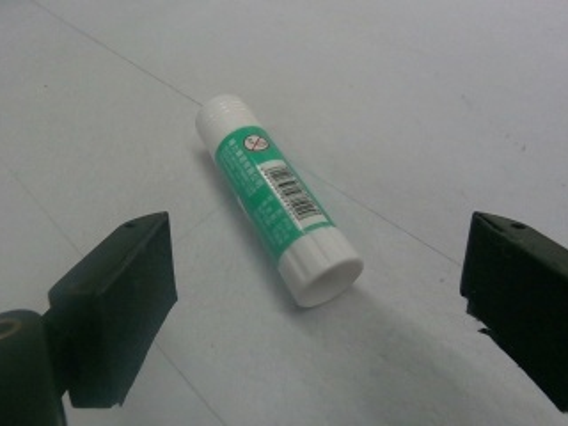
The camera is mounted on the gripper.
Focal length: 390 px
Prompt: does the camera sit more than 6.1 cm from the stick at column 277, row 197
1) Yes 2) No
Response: 1

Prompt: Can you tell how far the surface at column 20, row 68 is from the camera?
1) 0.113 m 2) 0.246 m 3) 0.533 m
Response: 2

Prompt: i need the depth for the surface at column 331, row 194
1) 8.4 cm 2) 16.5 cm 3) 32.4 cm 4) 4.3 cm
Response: 2

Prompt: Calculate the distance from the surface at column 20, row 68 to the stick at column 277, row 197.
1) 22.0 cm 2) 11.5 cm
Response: 1

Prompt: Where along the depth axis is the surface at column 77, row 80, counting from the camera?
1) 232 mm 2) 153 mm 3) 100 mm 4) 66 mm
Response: 1

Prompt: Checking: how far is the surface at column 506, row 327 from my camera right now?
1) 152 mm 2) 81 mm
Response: 2

